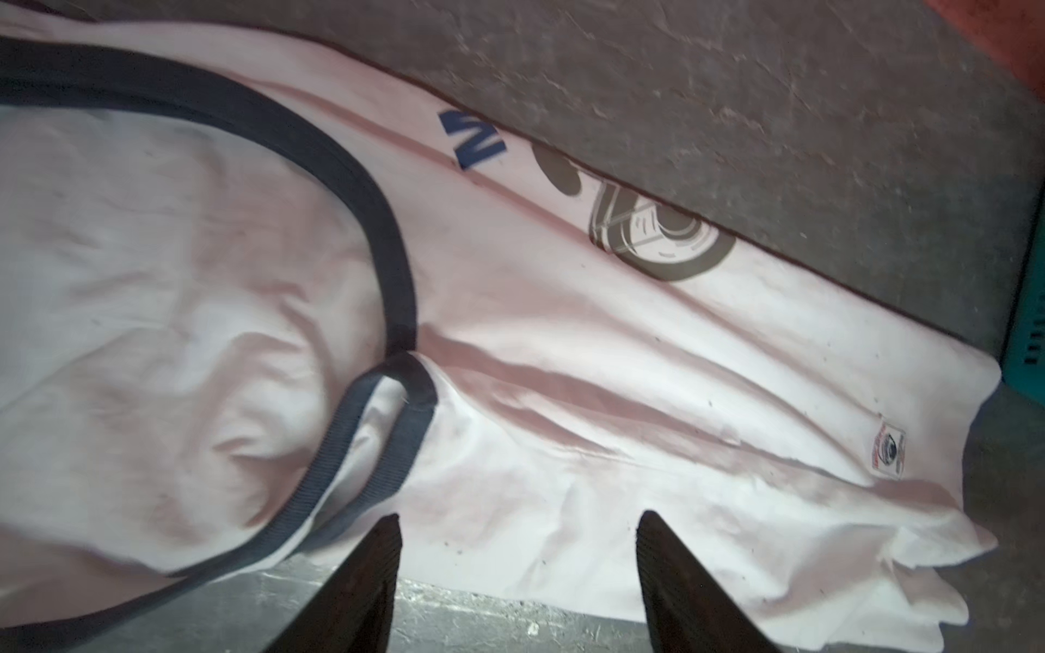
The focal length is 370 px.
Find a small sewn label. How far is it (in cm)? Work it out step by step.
Location: (887, 456)
Edge pixels: (885, 475), (893, 426)
Size in the image = √((893 − 885)² + (475 − 426)²) = 50 px
Real size ≈ 3.7 cm
Distance from the camera = focal length × real size ÷ size in the image = 370 × 3.7 ÷ 50 = 27.4 cm
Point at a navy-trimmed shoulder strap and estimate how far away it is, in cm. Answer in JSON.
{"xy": [270, 123], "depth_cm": 17.0}
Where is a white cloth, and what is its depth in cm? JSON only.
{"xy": [713, 398], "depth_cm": 24.3}
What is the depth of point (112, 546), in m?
0.162
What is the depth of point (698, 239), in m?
0.242
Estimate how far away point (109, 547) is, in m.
0.162
